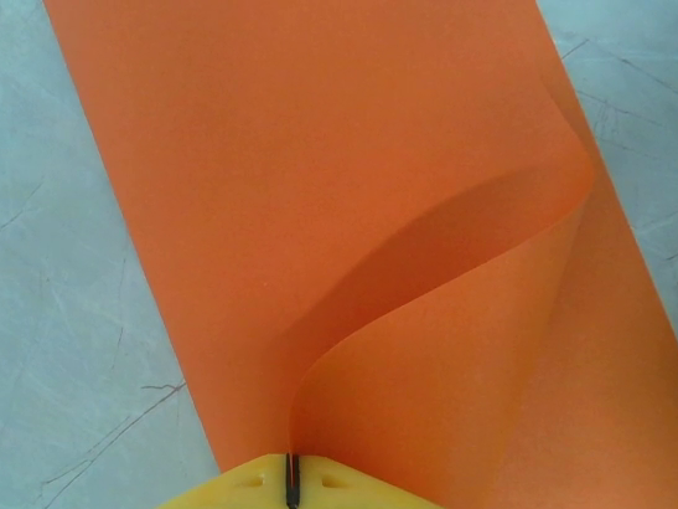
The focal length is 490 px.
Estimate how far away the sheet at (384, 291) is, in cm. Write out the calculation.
True size ≈ 9.5 cm
Opposite edges: (182, 368), (618, 203)
Size in pixels = √((618 - 182)² + (368 - 203)²) = 466 px
Distance = focal length · true size / size in pixels = 490 · 9.5 / 466 = 10.0 cm
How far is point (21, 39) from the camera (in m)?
0.109
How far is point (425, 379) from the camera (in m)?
0.098
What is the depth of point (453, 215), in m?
0.099
